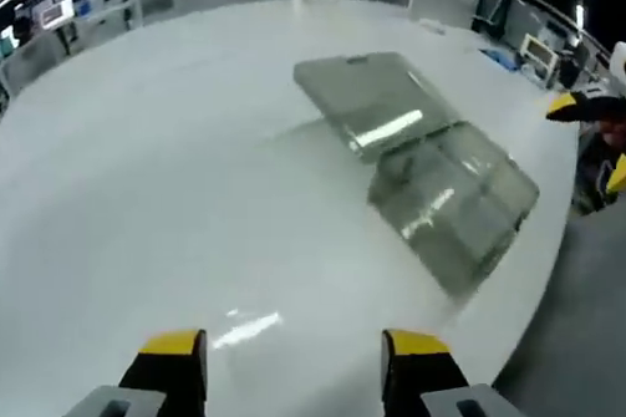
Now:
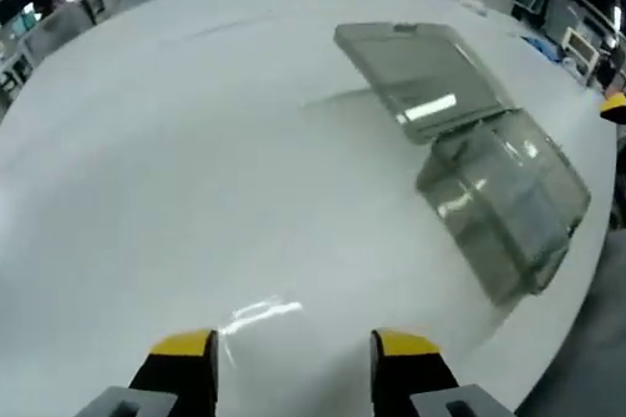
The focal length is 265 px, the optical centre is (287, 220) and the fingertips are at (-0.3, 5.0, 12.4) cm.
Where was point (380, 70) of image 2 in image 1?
[332, 102]
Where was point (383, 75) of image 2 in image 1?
[335, 106]
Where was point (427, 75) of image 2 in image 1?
[377, 101]
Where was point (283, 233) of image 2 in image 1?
[257, 255]
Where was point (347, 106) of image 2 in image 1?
[309, 136]
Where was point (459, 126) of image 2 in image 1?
[403, 144]
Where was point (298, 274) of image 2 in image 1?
[273, 290]
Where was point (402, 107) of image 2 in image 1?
[353, 134]
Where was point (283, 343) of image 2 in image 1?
[266, 351]
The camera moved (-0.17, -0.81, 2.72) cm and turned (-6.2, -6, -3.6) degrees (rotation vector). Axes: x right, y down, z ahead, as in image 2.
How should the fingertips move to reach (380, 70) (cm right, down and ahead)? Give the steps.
In image 1: (332, 102)
Lens distortion: too large to triangulate
Depth by eye ≈ 16.8 cm
Right of the camera ≈ 7.0 cm
Down from the camera ≈ -11.4 cm
From the fingertips = (right, down, depth) - fingertips = (7.0, -11.4, 16.8) - (-0.3, 5.0, 12.4) = (7.3, -16.4, 4.4) cm
Between the fingers? no
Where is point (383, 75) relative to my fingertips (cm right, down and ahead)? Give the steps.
In image 1: (335, 106)
Lens distortion: too large to triangulate
Depth by eye ≈ 16.7 cm
Right of the camera ≈ 7.2 cm
Down from the camera ≈ -10.9 cm
From the fingertips = (right, down, depth) - fingertips = (7.2, -10.9, 16.7) - (-0.3, 5.0, 12.4) = (7.5, -15.9, 4.3) cm
Between the fingers? no
